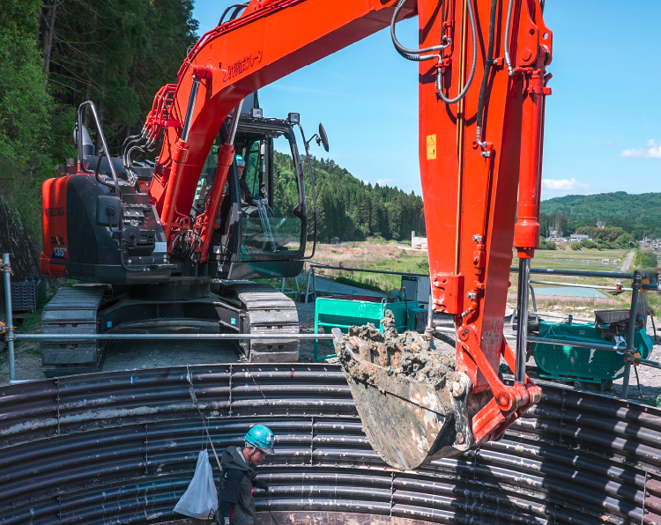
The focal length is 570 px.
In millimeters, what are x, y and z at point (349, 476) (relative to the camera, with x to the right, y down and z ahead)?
(189, 2130, 5715)

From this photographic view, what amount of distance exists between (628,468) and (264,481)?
127 inches

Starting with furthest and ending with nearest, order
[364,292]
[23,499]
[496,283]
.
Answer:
[364,292] > [23,499] > [496,283]

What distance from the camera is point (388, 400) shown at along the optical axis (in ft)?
12.7

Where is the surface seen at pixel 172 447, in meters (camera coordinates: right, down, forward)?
(-1.48, 1.74, 5.37)

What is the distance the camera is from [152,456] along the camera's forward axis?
530 cm

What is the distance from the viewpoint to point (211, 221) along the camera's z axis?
793 cm

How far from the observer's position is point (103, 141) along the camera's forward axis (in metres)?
7.19

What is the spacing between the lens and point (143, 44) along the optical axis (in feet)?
59.9

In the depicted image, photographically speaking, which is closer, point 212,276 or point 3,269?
point 3,269

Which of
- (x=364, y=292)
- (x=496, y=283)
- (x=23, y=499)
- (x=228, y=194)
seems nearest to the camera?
(x=496, y=283)

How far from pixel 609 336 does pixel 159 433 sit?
20.7 feet

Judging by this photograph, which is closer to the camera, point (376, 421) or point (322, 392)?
point (376, 421)

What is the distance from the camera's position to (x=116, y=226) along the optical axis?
7238 millimetres

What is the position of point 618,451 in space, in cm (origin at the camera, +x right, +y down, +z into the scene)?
(234, 154, 466)

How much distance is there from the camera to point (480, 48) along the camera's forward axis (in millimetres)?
3617

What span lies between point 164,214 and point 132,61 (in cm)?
1348

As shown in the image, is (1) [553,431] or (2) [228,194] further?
(2) [228,194]

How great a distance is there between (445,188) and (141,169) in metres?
5.52

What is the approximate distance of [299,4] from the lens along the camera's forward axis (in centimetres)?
496

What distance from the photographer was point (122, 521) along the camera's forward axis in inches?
200

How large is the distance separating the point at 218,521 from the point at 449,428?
2128 mm

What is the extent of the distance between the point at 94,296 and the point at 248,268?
2.18 metres
